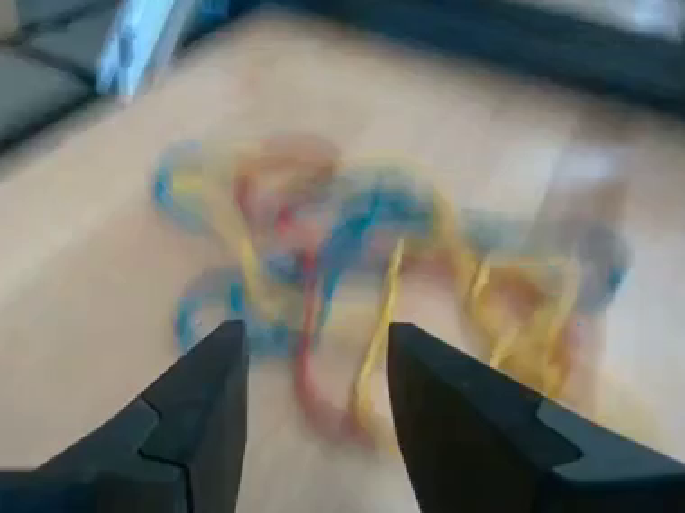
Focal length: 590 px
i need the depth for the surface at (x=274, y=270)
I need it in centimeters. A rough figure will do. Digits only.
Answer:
16
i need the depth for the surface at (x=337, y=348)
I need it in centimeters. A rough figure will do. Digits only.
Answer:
14
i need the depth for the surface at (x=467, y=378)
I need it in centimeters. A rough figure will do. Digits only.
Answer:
9
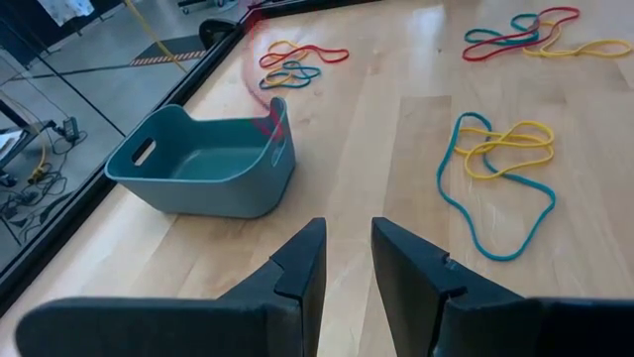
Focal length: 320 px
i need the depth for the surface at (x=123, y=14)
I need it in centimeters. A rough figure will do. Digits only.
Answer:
474
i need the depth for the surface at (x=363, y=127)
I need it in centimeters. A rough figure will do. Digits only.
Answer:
32
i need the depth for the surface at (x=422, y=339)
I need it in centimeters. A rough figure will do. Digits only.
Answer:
7
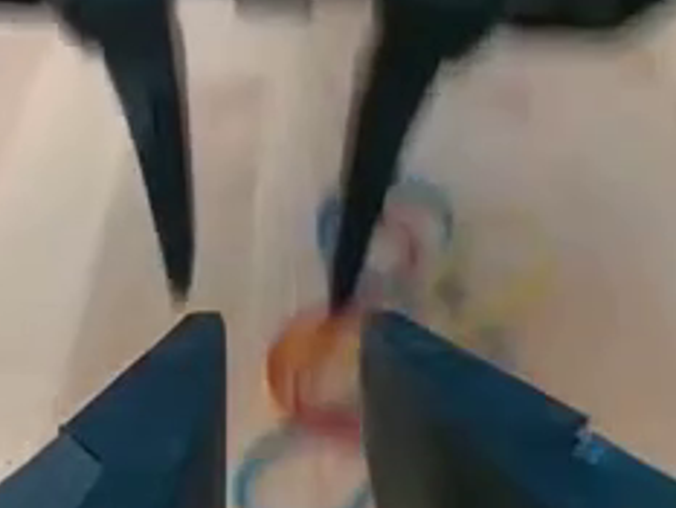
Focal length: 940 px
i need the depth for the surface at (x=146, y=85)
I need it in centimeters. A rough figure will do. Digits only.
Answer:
21
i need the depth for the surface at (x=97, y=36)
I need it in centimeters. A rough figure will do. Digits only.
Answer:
21
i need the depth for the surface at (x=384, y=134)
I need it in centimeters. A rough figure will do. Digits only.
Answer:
22
